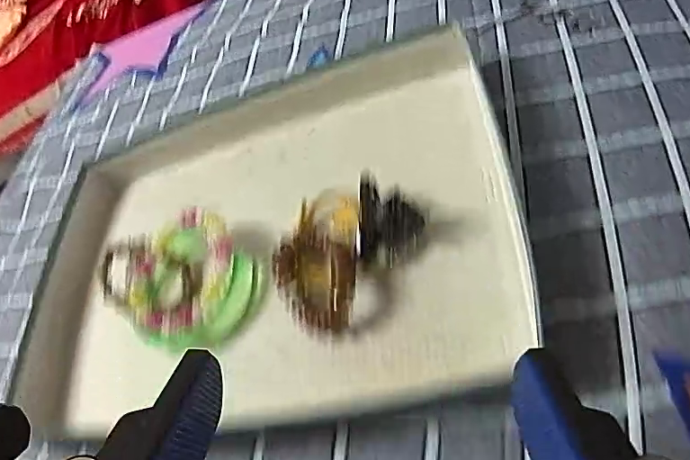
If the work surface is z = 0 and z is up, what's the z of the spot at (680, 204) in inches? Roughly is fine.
0 inches

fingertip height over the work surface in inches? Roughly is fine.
4 inches

